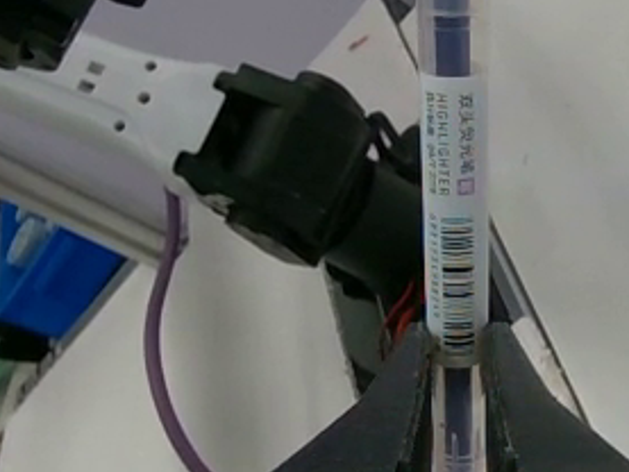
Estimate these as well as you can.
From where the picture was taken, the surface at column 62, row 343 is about 107 cm away.
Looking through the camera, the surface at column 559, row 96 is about 50 cm away.
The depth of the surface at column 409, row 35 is 68 cm.
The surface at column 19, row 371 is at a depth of 294 cm.
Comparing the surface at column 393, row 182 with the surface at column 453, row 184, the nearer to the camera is the surface at column 453, row 184.
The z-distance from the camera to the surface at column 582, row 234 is 44 cm.
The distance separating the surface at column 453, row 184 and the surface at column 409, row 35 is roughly 57 cm.
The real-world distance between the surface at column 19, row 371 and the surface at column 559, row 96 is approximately 269 cm.
